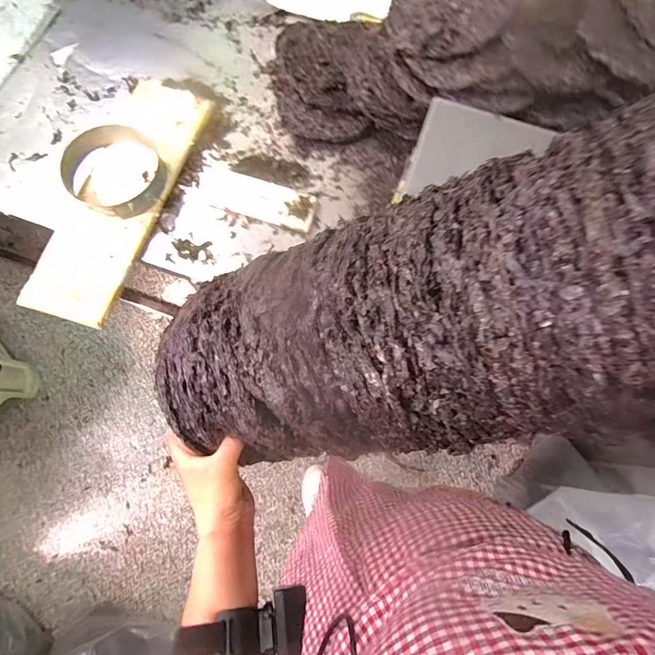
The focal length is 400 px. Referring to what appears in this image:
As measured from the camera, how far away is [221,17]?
885 millimetres

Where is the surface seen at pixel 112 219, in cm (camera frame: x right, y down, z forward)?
(-38.9, -19.6, 72.0)

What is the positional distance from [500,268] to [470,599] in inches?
7.98

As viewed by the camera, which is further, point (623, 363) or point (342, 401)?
point (342, 401)

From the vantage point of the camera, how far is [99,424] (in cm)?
125.3

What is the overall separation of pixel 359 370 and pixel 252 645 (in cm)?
24.9

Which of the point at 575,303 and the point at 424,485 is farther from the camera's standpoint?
the point at 424,485

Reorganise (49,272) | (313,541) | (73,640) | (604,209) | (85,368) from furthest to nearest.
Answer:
(85,368), (73,640), (49,272), (313,541), (604,209)

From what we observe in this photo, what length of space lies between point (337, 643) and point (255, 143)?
80.6 cm

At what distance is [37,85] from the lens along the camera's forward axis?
0.825m

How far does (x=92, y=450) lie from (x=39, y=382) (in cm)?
28.4

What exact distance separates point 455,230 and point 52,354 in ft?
4.814

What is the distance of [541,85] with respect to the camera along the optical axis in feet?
1.996

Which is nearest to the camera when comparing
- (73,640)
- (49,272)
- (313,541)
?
(313,541)

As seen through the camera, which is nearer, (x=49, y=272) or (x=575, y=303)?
(x=575, y=303)

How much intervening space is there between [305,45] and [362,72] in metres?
0.138

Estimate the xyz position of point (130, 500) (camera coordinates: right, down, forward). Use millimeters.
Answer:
(-593, 520, 1199)

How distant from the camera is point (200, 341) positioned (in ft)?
1.159

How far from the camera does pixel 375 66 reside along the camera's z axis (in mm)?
702

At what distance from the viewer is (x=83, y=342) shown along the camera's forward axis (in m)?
1.332

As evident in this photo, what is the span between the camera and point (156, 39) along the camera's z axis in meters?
0.858

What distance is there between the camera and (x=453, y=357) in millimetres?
239

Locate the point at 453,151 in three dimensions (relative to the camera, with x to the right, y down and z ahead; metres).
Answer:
(0.185, -0.259, 0.588)
